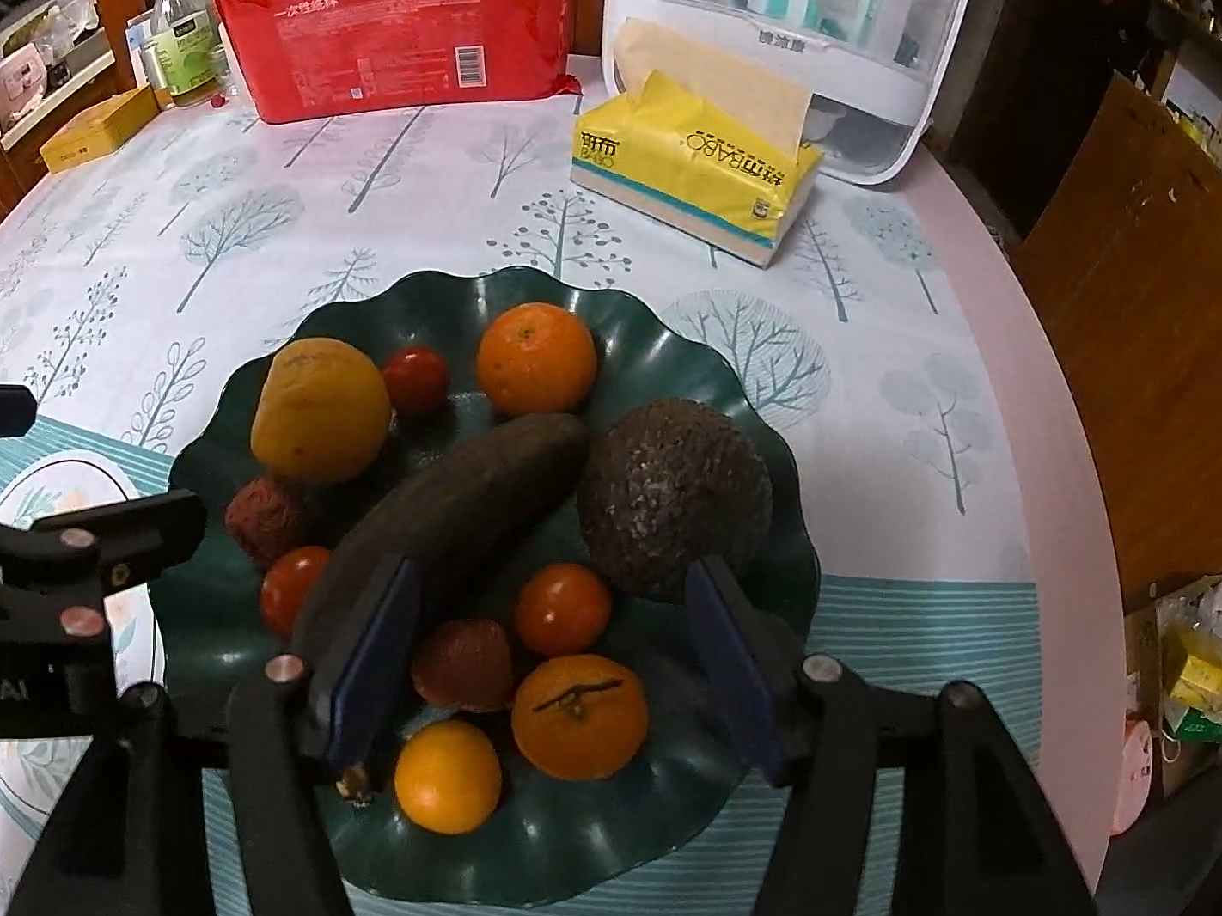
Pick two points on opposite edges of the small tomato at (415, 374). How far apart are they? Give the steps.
Real size ≈ 2.7 cm
Opposite edges: (407, 348), (429, 414)
Apparent size = √((429 − 407)² + (414 − 348)²) = 70 px
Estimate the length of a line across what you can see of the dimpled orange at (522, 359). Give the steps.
Real size ≈ 4.6 cm
Opposite edges: (475, 363), (598, 353)
Apparent size = √((598 − 475)² + (363 − 353)²) = 123 px
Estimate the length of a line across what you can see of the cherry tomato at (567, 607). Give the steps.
Real size ≈ 3.1 cm
Opposite edges: (512, 619), (612, 599)
Apparent size = √((612 − 512)² + (619 − 599)²) = 102 px
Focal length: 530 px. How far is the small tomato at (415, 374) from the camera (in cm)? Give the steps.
Distance from the camera = focal length × real size ÷ apparent size = 530 × 2.7 ÷ 70 = 20.4 cm
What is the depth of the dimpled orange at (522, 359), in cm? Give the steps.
Distance from the camera = focal length × real size ÷ apparent size = 530 × 4.6 ÷ 123 = 19.8 cm
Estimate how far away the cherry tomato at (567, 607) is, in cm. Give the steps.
Distance from the camera = focal length × real size ÷ apparent size = 530 × 3.1 ÷ 102 = 16.1 cm
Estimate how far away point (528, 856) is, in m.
0.115
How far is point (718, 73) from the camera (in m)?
0.253
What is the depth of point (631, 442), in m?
0.154
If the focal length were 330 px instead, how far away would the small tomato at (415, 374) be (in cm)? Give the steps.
Distance from the camera = focal length × real size ÷ apparent size = 330 × 2.7 ÷ 70 = 12.7 cm
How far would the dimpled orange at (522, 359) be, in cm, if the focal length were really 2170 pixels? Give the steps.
Distance from the camera = focal length × real size ÷ apparent size = 2170 × 4.6 ÷ 123 = 81.2 cm
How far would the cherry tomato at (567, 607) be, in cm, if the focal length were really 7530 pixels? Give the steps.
Distance from the camera = focal length × real size ÷ apparent size = 7530 × 3.1 ÷ 102 = 228.9 cm
